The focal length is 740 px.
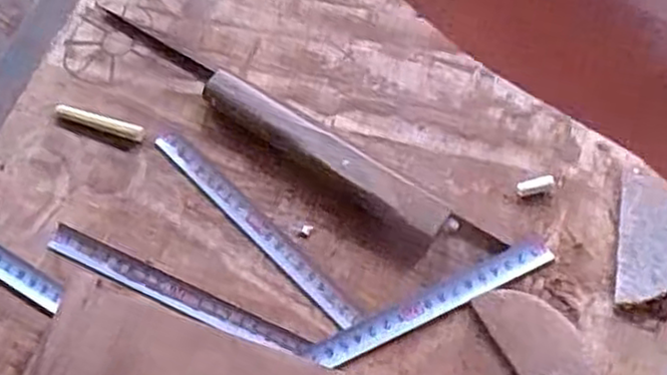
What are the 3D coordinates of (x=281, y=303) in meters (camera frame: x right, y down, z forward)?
(-0.033, 0.074, 0.470)

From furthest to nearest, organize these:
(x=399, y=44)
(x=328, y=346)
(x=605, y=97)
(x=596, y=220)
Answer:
(x=399, y=44), (x=596, y=220), (x=328, y=346), (x=605, y=97)

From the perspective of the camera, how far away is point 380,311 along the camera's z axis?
1.538 ft

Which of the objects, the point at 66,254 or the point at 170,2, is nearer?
the point at 66,254

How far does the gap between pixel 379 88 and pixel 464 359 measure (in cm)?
20.4

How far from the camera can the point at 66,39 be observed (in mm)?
554

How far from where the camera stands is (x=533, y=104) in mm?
539

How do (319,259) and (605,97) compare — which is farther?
(319,259)

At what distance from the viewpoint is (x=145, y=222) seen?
0.49m

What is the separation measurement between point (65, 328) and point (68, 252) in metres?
0.07

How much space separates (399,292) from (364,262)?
0.03 metres

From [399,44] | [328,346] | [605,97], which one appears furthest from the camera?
[399,44]

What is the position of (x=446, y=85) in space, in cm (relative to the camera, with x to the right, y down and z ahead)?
(8.4, -7.5, 54.7)

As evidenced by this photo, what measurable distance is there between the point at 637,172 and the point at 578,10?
0.26 metres

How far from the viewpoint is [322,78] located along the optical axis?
545mm

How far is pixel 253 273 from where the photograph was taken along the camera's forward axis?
0.48 metres

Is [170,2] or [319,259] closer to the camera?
[319,259]

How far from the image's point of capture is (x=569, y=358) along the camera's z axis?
0.45 metres

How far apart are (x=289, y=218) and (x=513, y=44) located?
0.737 feet

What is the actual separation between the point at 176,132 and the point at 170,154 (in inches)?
0.66

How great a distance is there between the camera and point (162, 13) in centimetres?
56.6

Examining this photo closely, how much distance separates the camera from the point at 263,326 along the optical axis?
1.513 ft

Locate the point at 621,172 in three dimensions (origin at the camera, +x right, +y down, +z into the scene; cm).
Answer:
(20.0, -1.0, 51.7)
